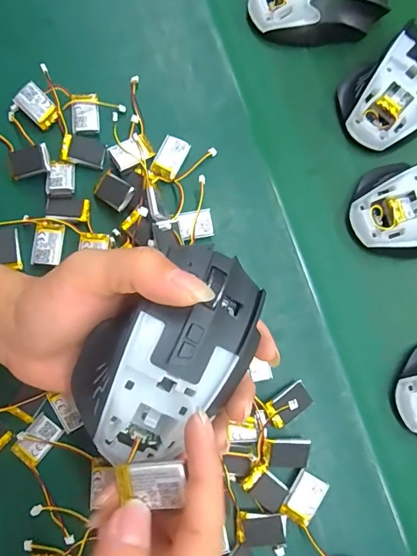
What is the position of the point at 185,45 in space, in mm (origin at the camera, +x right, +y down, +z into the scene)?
(-20, -189, 352)

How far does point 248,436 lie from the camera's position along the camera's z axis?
0.922 feet

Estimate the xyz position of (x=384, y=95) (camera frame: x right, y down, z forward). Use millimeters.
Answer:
(134, -139, 343)

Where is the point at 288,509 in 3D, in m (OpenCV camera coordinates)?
(0.052, 0.153, 0.273)

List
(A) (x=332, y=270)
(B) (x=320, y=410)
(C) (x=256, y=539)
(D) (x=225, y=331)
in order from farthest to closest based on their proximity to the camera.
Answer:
(A) (x=332, y=270)
(B) (x=320, y=410)
(C) (x=256, y=539)
(D) (x=225, y=331)

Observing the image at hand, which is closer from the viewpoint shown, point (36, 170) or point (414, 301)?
point (36, 170)

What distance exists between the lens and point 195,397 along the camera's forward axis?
191mm

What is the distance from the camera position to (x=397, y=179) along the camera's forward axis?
1.057ft

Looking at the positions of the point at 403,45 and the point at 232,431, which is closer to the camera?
the point at 232,431

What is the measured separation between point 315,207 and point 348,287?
2.64 inches

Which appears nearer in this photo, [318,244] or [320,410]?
[320,410]

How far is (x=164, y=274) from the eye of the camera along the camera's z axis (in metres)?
0.17

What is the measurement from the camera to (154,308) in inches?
7.39

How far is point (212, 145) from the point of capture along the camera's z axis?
334 millimetres

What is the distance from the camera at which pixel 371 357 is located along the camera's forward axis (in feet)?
1.05

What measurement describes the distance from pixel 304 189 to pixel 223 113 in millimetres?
88

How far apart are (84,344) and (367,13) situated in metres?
0.36

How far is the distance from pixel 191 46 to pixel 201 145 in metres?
0.09

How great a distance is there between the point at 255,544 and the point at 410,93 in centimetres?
34.5

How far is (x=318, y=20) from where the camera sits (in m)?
0.36

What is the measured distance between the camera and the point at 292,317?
1.015ft

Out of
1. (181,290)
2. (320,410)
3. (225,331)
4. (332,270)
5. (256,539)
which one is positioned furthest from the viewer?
(332,270)

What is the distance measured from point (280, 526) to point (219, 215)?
0.22m
